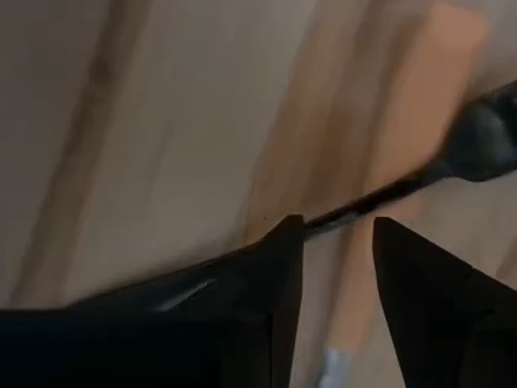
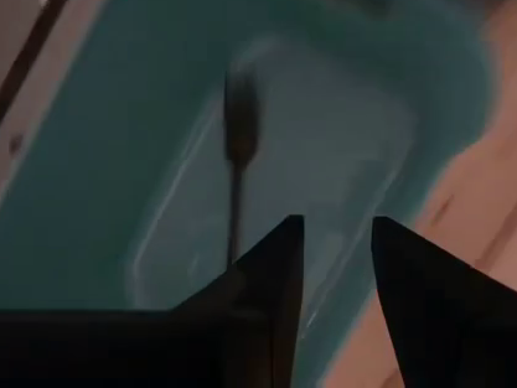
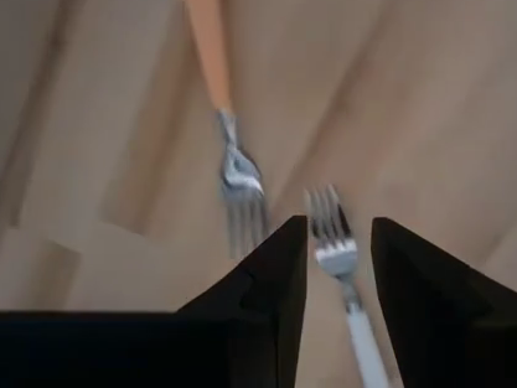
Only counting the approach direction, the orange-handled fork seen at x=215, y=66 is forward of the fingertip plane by 11.1 centimetres.
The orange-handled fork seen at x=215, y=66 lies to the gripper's left.
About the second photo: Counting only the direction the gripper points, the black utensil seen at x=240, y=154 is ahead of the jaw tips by 18.0 centimetres.
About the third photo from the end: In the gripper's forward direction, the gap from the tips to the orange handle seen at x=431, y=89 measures 1.7 centimetres.
